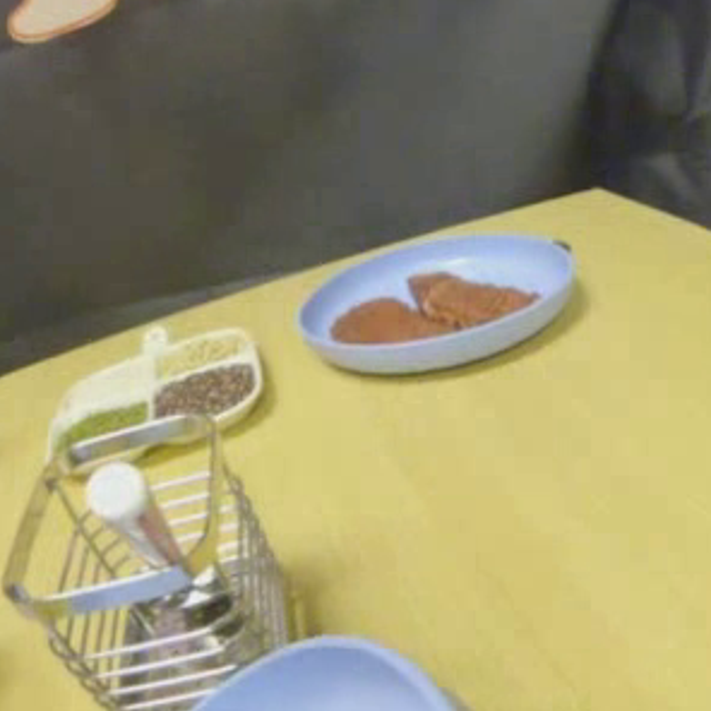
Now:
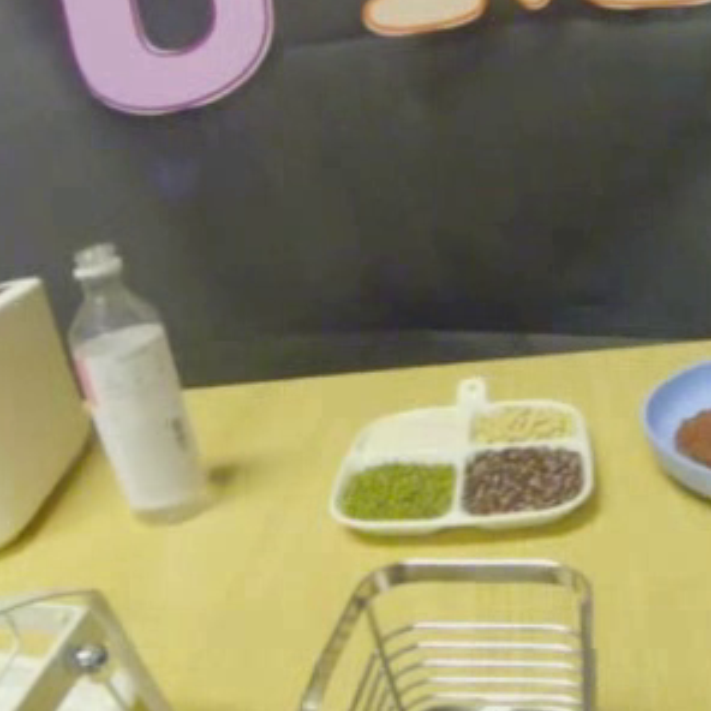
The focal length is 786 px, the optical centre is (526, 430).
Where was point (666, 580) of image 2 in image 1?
[334, 444]
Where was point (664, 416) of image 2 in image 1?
[319, 317]
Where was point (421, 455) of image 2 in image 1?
[117, 401]
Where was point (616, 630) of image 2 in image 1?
[294, 490]
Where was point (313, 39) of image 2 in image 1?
out of view
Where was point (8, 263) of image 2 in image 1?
out of view
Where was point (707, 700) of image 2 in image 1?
[381, 529]
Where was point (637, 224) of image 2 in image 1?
[279, 166]
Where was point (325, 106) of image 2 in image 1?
out of view
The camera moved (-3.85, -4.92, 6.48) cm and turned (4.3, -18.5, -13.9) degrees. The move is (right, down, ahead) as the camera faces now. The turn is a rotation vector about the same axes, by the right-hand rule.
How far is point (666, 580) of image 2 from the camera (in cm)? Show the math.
Same point in image 1: (334, 444)
Lens distortion: too large to triangulate
Estimated depth ≈ 37.4 cm
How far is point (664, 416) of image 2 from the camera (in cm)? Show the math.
Same point in image 1: (319, 317)
Lens distortion: too large to triangulate
Estimated depth ≈ 50.0 cm
